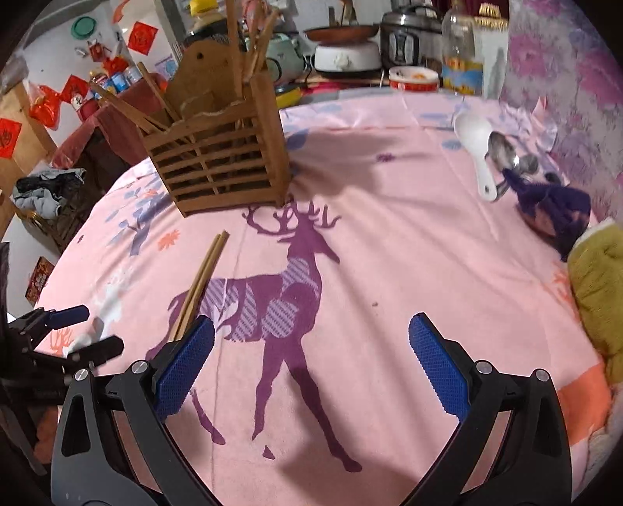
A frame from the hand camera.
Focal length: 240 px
Question: Depth reading at the spot at 429,311? Answer in meters. Roughly is fine.
Answer: Maybe 0.14 meters.

Question: I want to know how far the spot at 440,297 is from the camera. Answer in meters. Roughly is fine.
Answer: The spot at 440,297 sits about 0.14 meters away.

Question: What's the distance to the spot at 133,210 from the camera position? Answer in meters. Roughly is fine.
Answer: About 0.31 meters from the camera.

Question: Which of the spot at 333,274 and the spot at 405,107 is at the front, depth-wise?
Answer: The spot at 333,274, I think.

Question: Guess how far the spot at 309,323 is from the lens. Answer in meters. Roughly is fine.
Answer: 0.16 meters or so.

Question: distance from the spot at 133,210 to the spot at 429,311? Answer in meters. Roughly is fine.
Answer: It's about 0.42 meters.

Question: Depth estimate for the spot at 246,431, please. Answer in meters. Roughly is fine.
Answer: Depth: 0.11 meters.

